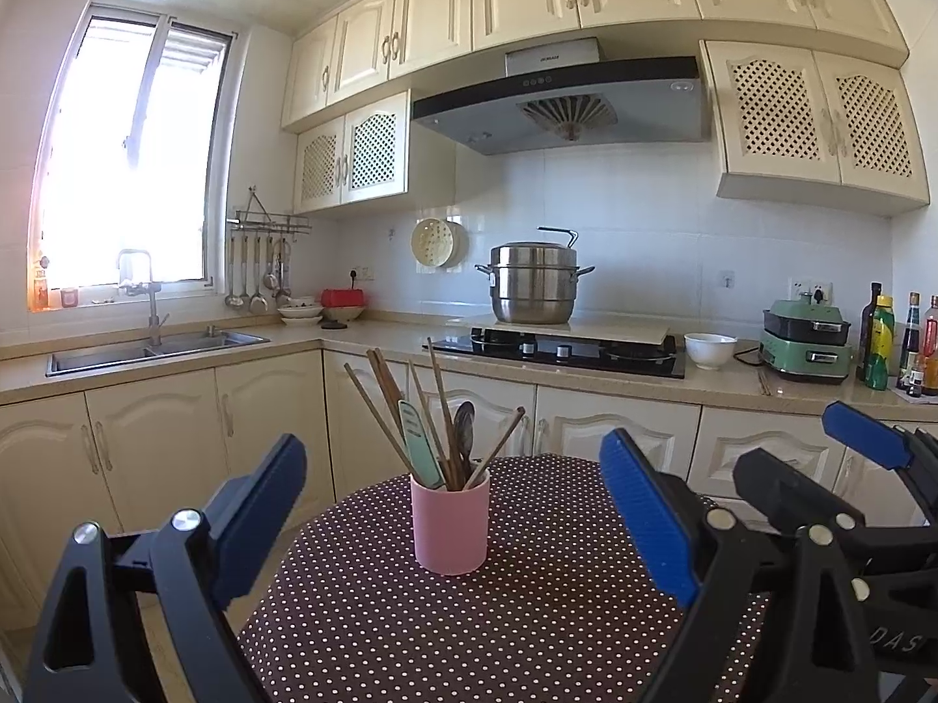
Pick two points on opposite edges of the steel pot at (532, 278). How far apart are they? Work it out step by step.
Real span ≈ 29.0 cm
Edge pixels: (492, 302), (576, 264)
Span in the image = √((576 − 492)² + (302 − 264)²) = 92 px
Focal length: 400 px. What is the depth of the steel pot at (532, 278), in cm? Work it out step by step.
Depth = focal length × real span / span in the image = 400 × 29.0 / 92 = 126.1 cm
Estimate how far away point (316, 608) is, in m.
0.305
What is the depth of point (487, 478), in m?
0.390
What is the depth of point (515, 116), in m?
1.167
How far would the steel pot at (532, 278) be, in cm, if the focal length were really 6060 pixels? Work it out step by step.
Depth = focal length × real span / span in the image = 6060 × 29.0 / 92 = 1910.2 cm
